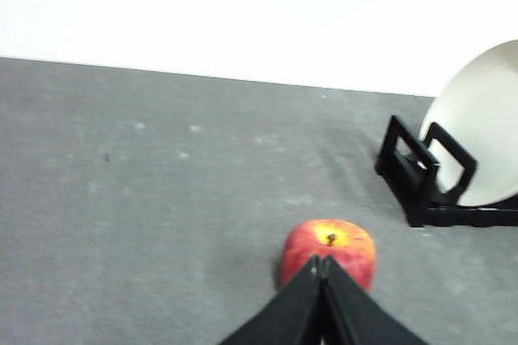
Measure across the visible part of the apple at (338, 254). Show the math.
Actual size ≈ 7.1 cm
Endpoints: (282, 254), (377, 255)
Size in the image = sqrt((377 - 282)^2 + (255 - 254)^2) = 95 px
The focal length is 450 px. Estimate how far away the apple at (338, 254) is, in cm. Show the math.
Distance = focal length * actual size / size in the image = 450 * 7.1 / 95 = 33.6 cm
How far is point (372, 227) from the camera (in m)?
0.47
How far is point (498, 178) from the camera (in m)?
0.49
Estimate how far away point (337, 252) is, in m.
0.32
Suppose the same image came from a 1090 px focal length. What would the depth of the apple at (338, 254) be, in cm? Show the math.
Distance = focal length * actual size / size in the image = 1090 * 7.1 / 95 = 81.5 cm
